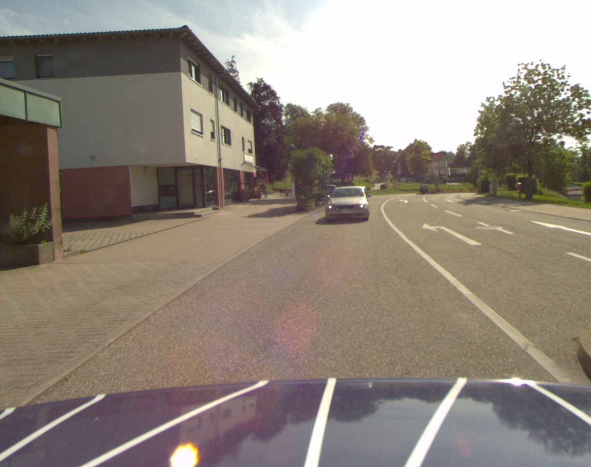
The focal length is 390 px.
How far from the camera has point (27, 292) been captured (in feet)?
22.9

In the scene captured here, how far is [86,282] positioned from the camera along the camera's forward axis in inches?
291

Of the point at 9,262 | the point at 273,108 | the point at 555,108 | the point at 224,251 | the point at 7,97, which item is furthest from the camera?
the point at 273,108

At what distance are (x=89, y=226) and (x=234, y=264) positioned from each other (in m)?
13.2

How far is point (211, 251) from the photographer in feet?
33.4

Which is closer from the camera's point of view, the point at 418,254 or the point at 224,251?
the point at 418,254

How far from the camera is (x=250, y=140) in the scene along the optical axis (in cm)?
3465

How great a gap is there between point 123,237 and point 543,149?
3088 centimetres

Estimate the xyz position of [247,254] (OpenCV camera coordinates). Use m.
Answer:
(-1.10, 0.45, 9.52)

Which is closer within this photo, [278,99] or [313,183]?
[313,183]

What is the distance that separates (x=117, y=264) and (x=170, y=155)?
37.9 feet

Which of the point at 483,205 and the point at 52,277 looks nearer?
the point at 52,277

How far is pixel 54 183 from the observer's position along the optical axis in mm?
8754

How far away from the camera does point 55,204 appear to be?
8757 mm

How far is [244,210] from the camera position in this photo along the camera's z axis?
23.5 metres

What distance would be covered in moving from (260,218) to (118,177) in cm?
742

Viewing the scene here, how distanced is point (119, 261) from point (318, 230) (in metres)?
6.69

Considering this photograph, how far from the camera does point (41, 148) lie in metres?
8.40

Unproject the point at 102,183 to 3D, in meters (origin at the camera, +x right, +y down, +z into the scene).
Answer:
(-9.38, -2.54, 19.84)

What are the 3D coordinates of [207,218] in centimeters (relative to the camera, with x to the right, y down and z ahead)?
(-426, -83, 1978)

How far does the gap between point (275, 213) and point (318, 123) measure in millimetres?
14792

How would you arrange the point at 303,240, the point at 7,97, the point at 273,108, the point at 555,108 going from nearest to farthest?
the point at 7,97, the point at 303,240, the point at 555,108, the point at 273,108

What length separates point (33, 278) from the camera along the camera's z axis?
26.0ft
